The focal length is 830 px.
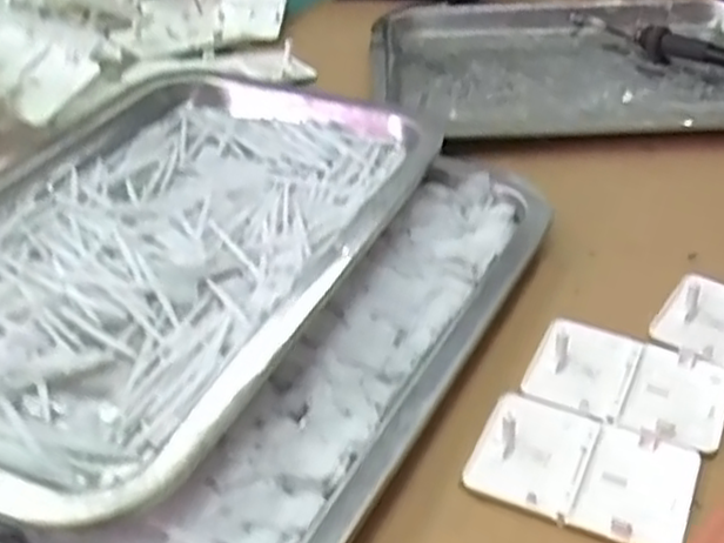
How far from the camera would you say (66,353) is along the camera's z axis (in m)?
0.377

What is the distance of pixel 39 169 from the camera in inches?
19.13

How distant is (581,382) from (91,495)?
0.671ft

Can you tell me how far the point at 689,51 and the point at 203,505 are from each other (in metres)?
0.479

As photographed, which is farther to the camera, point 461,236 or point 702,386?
point 461,236

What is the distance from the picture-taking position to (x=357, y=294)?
41.6 centimetres

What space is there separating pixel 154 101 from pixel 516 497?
1.161 ft

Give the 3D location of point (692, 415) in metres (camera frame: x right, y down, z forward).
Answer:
(0.142, 0.062, 0.347)

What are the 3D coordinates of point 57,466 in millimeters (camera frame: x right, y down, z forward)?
(-114, 73, 330)

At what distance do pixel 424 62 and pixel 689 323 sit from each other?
0.325 m

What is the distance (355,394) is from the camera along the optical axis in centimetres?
37.2

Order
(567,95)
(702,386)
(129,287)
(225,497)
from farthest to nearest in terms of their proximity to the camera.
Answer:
(567,95)
(129,287)
(702,386)
(225,497)

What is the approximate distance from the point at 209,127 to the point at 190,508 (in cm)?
27.5

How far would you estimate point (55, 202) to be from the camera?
18.26 inches

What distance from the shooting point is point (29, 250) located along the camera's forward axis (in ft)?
1.427

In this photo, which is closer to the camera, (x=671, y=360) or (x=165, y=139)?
(x=671, y=360)

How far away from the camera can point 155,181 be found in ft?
1.578

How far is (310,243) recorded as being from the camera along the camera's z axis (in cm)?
41.9

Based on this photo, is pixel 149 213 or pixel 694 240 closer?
pixel 149 213

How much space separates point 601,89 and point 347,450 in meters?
0.365

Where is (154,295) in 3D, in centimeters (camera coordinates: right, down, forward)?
(-9.6, 1.1, 40.0)

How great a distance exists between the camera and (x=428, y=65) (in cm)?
63.1

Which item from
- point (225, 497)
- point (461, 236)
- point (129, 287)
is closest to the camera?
point (225, 497)
